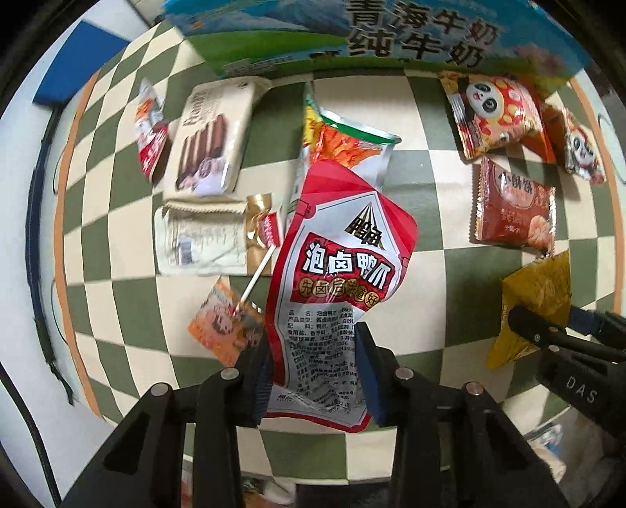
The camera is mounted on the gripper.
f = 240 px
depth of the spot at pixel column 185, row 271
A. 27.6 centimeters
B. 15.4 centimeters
B
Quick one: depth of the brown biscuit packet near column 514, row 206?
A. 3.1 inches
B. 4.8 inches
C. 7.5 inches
B
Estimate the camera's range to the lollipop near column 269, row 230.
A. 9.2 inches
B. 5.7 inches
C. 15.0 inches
B
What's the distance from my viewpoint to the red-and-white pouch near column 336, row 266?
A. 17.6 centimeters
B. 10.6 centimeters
B
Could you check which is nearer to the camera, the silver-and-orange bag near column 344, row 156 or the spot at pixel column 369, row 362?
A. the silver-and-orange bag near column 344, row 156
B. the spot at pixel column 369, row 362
B
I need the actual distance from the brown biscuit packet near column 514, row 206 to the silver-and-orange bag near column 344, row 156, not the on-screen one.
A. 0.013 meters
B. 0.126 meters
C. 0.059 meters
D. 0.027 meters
B
